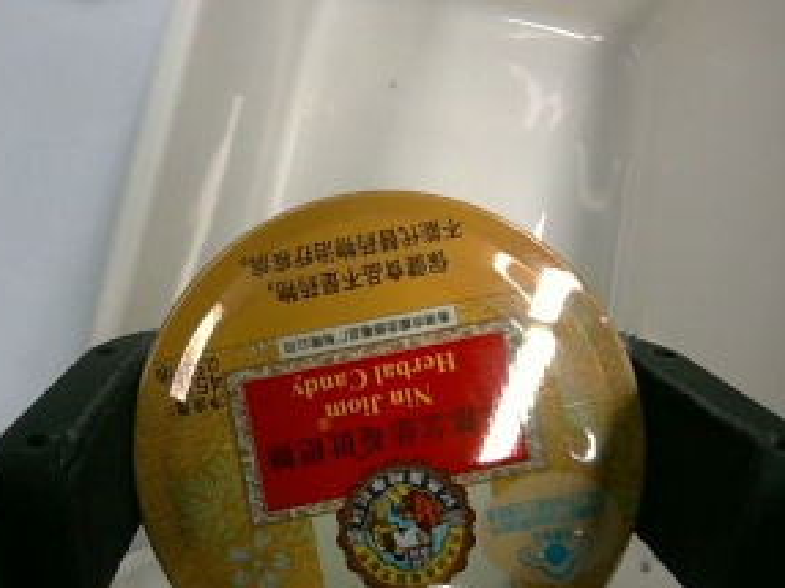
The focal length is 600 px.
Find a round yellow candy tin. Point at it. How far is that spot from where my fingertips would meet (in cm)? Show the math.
Where the fingertips would meet: at (373, 367), depth ≈ 11.4 cm
Round yellow candy tin: at (389, 452), depth ≈ 7.8 cm
Forward = object depth − fingertip depth = 7.8 − 11.4 = -3.6 cm
Right of the fingertips ≈ -0.1 cm
Down from the fingertips ≈ 0.9 cm
Straight-line distance = √(forward² + right² + down²) = √((-3.6)² + (-0.1)² + 0.9²) = 3.7 cm
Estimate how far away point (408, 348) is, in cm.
7.8
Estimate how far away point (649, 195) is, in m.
0.26
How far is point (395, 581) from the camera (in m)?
0.08
